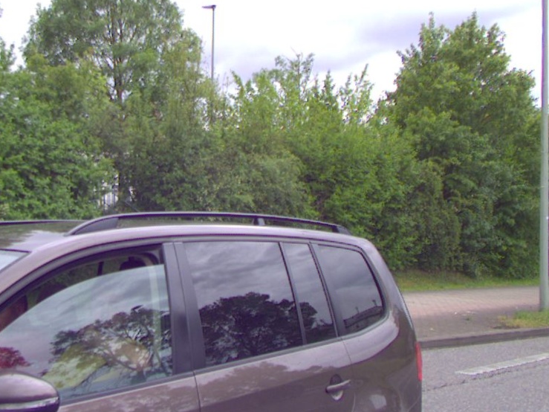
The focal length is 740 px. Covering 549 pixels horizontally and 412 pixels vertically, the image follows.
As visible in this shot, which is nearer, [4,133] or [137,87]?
[4,133]

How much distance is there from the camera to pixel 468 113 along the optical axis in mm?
29086

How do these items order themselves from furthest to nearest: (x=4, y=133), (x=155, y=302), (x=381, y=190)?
(x=381, y=190), (x=4, y=133), (x=155, y=302)

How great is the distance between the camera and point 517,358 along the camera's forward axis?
429 inches

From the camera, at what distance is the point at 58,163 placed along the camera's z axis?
52.9 feet

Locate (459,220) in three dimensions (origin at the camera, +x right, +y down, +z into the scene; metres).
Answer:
(6.15, 0.51, 26.78)

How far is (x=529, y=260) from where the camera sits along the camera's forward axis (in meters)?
33.6

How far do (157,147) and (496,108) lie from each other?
15.9 m

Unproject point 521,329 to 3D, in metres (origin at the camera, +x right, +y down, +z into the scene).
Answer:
(4.32, 2.14, 14.20)

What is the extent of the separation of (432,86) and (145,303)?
2971 centimetres

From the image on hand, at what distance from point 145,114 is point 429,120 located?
13704mm

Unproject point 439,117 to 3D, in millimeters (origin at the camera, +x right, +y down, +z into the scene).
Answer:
(5857, -3078, 28779)

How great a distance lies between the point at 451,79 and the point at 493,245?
21.0 feet

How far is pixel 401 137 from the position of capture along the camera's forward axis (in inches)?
1014

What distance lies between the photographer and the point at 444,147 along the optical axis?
29.3m

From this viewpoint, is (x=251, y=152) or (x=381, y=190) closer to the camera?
(x=251, y=152)

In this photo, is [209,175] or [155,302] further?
[209,175]

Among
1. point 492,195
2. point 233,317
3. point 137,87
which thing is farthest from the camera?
point 492,195

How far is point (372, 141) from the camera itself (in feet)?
84.6

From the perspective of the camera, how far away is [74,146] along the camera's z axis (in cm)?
1704

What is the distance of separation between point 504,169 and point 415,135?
19.3ft

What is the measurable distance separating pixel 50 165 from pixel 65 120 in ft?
4.60

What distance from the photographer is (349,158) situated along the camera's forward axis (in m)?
24.0
